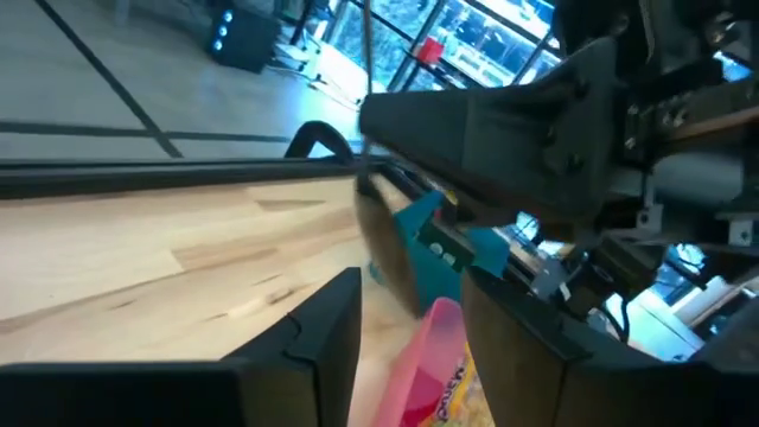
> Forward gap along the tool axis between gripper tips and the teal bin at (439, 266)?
Approximately 23.4 centimeters.
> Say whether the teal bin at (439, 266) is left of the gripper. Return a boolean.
False
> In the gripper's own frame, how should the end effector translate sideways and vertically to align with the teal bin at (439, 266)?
4.4 centimeters to the right; 11.4 centimeters down.
